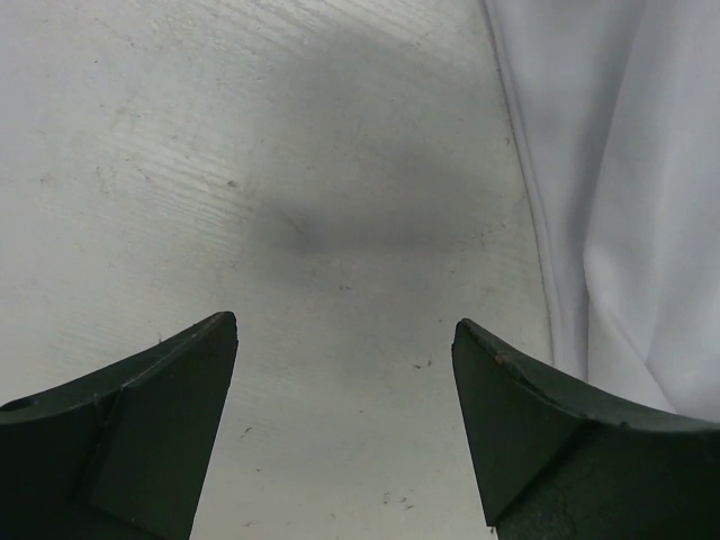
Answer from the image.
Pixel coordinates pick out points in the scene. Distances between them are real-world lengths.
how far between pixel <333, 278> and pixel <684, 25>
around 16.6 centimetres
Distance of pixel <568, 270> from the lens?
around 20.4 centimetres
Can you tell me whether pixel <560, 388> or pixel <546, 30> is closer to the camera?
pixel <560, 388>
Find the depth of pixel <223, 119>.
around 16.8 centimetres
